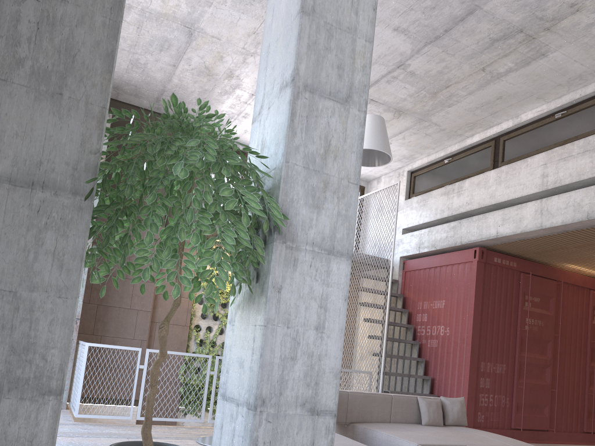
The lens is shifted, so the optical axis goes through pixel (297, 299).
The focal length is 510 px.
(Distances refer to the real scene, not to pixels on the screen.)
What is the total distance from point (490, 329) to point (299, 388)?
686cm

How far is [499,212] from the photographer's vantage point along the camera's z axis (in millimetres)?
7840

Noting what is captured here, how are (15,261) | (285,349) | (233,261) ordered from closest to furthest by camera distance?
(15,261) < (233,261) < (285,349)

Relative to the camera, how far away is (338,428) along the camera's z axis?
5951mm

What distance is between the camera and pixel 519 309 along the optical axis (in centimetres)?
865

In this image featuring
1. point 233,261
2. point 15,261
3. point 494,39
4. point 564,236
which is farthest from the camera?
point 564,236

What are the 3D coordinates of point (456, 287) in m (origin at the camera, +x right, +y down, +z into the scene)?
(2.68, -0.20, 8.59)

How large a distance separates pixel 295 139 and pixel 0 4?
119cm

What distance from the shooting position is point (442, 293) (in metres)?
8.87

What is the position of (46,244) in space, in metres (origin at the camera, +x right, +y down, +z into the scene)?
(-0.89, -0.19, 1.81)

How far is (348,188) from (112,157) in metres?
1.07

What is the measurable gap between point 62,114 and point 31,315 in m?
0.74

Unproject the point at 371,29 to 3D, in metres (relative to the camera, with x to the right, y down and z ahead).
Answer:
(0.36, -1.33, 2.51)

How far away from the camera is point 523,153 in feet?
25.4

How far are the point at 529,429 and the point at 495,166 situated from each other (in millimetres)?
4418

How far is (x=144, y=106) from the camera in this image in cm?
885

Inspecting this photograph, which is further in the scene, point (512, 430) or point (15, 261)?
point (512, 430)

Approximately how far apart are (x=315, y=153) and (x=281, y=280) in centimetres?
62

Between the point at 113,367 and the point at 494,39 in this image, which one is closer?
the point at 494,39

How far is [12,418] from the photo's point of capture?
1.73 meters

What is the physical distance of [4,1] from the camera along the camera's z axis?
1785mm

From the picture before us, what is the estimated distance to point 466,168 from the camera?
876cm

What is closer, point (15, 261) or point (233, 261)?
point (15, 261)
